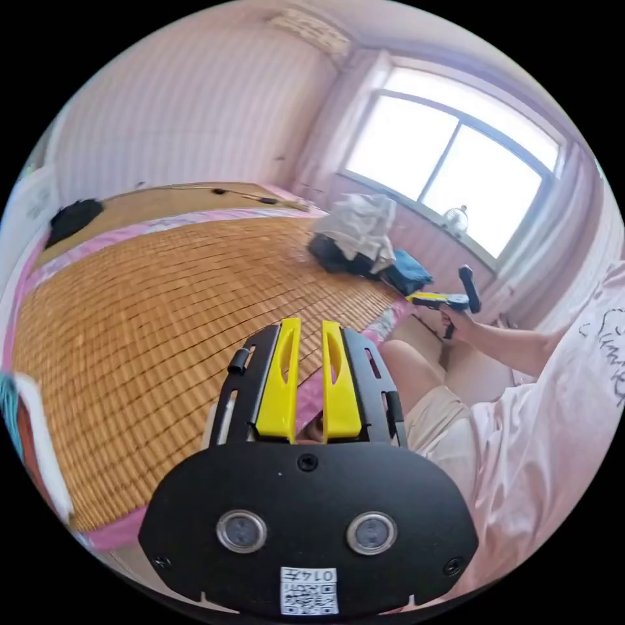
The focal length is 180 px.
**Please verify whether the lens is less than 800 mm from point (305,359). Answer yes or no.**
Yes

